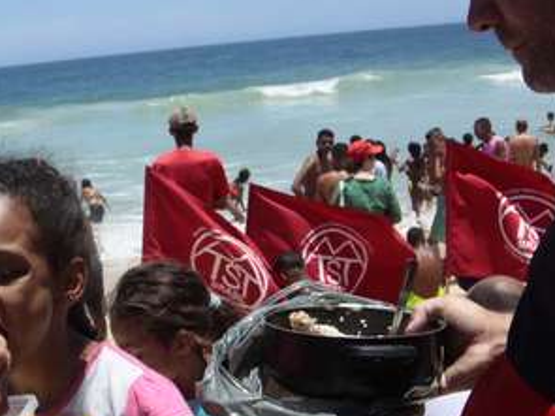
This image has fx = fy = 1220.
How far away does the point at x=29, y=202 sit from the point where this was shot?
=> 4.0 feet
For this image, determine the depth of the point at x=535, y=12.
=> 3.1 feet
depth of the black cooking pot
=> 3.6 feet
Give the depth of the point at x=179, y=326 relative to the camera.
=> 5.4 feet
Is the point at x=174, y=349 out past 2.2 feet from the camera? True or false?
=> True
